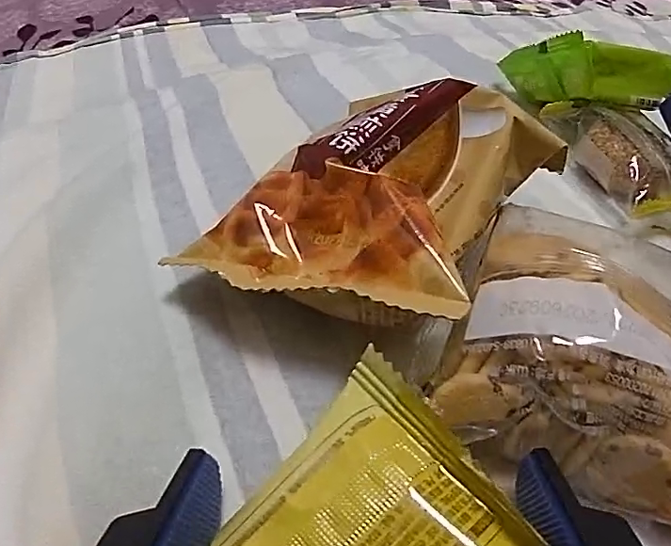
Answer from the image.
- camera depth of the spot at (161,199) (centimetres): 20
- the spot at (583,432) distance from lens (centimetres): 11
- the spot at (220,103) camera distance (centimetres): 26
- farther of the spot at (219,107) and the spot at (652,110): spot at (219,107)
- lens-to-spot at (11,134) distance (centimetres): 25
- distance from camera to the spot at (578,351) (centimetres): 11
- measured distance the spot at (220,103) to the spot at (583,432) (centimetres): 22
